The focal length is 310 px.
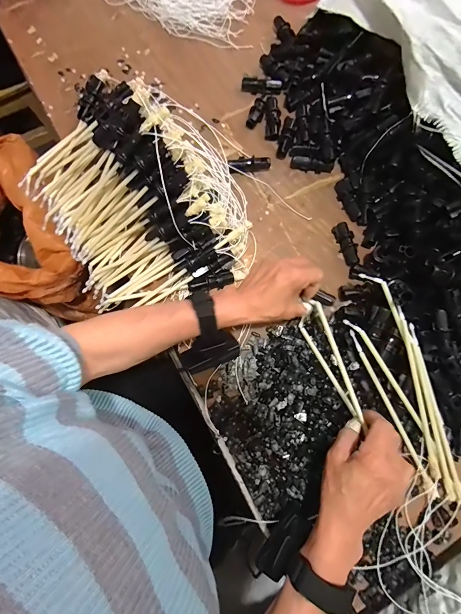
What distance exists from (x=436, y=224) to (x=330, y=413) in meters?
0.296

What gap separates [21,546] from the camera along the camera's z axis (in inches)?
6.22

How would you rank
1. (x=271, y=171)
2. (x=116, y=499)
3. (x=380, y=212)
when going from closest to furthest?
(x=116, y=499)
(x=380, y=212)
(x=271, y=171)

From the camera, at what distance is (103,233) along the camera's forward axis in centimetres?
44.5

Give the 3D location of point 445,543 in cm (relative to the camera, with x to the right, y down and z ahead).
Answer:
(26.1, 28.8, 37.9)

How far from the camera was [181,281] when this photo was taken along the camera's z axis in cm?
44.2

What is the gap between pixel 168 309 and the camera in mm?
345

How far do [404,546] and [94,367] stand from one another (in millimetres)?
420

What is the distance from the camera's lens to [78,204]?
0.445 m

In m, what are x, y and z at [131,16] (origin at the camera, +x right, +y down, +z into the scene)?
(-0.178, -0.524, 0.562)

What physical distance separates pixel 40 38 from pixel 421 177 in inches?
26.57

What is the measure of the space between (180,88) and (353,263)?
1.380 feet

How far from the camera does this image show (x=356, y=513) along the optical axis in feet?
0.991

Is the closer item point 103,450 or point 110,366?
point 103,450

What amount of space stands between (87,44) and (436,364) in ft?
2.489

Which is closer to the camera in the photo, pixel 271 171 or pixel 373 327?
pixel 373 327

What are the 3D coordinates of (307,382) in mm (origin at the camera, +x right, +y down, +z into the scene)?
(103, 101, 418)

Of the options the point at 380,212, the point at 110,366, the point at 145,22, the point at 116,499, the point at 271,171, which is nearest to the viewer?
the point at 116,499

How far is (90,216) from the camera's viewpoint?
443 mm

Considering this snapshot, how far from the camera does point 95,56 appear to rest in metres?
0.543

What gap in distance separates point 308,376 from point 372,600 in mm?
266

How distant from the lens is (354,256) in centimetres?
45.9

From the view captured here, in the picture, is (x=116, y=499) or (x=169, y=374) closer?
(x=116, y=499)
